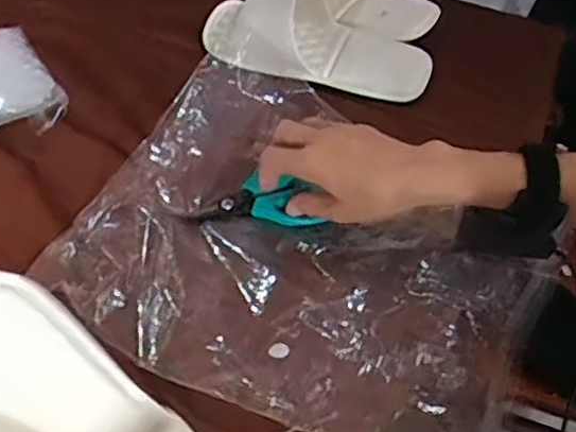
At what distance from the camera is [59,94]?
0.636 meters

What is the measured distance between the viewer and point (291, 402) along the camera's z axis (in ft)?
1.418

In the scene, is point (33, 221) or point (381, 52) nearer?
point (33, 221)

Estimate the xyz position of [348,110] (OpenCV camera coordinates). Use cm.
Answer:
(5.9, -10.1, 64.0)

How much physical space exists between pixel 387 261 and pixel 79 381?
23.7 centimetres

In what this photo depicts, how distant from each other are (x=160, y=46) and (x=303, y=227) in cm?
29.4

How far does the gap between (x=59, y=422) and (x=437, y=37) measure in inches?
20.59

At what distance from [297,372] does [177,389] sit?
0.263 ft

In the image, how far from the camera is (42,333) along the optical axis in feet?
1.126

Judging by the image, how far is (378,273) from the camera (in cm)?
49.0

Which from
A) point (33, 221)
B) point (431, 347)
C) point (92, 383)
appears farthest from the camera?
point (33, 221)

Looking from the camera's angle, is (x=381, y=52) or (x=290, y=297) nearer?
(x=290, y=297)

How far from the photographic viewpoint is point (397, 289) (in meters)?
0.478

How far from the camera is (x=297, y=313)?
48.7cm

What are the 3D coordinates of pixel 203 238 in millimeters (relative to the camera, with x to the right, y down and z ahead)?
(-65, 17, 540)

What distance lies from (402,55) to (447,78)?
0.051 meters

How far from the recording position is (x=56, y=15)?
0.753 metres

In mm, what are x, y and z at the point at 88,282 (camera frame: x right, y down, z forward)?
(-144, 49, 512)

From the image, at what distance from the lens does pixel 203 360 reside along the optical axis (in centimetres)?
46.4

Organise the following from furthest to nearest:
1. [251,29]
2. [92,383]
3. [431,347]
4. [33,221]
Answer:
[251,29]
[33,221]
[431,347]
[92,383]

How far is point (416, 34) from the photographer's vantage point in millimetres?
682

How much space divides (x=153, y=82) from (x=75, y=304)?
0.849 feet
